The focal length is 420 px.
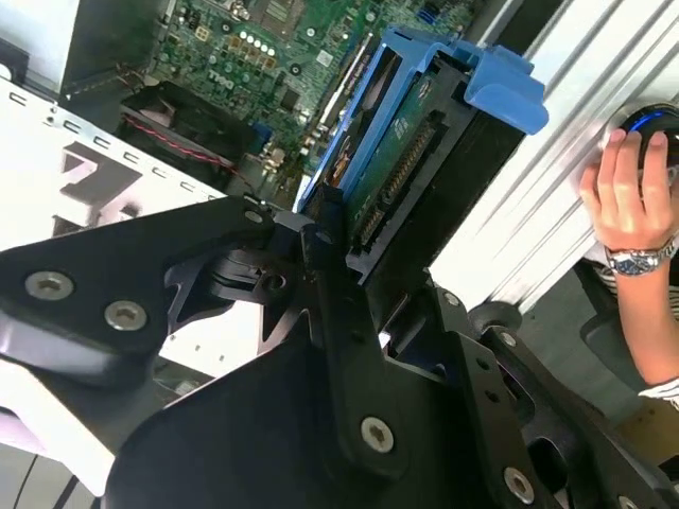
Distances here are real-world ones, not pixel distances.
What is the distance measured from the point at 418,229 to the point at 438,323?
0.027m

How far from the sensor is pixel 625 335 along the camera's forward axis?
57.1 centimetres

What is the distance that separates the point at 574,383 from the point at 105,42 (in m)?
2.188

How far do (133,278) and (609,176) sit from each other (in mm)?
470

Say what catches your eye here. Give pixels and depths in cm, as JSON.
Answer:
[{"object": "disk", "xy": [410, 160], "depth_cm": 11.1}]

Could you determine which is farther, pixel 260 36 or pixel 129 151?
pixel 260 36

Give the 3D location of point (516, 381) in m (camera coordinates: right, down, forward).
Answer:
(0.046, 0.033, 0.107)

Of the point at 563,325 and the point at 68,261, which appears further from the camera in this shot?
the point at 563,325

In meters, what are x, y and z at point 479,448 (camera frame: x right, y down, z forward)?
(0.024, 0.033, 0.071)

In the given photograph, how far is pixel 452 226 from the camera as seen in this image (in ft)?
0.382

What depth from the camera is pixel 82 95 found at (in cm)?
31.9

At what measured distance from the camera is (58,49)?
28.2 cm

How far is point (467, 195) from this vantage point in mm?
111

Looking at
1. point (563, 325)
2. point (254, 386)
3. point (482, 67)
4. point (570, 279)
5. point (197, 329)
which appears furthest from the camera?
point (563, 325)

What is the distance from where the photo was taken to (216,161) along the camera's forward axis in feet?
1.040

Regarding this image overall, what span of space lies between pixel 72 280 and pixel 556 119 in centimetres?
49.0

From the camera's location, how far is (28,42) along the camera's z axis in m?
0.281

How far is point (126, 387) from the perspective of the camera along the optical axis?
2.60 inches
